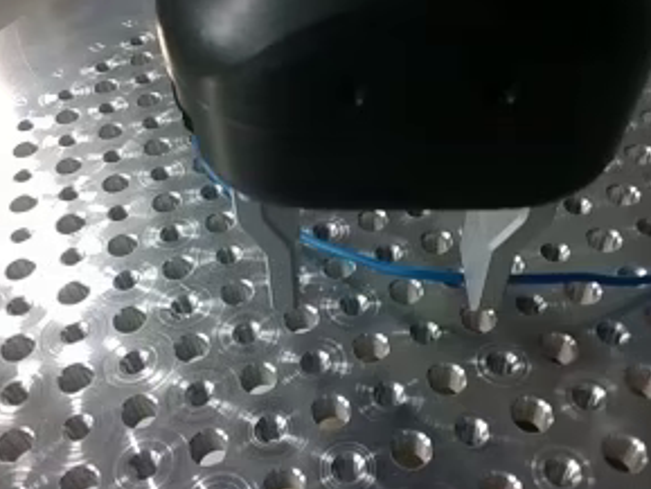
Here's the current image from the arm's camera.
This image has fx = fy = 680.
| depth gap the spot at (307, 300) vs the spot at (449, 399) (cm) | 2.4 |
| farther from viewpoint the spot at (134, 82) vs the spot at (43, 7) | spot at (43, 7) |
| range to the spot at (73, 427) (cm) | 16.0 |
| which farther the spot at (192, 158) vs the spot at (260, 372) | spot at (192, 158) |
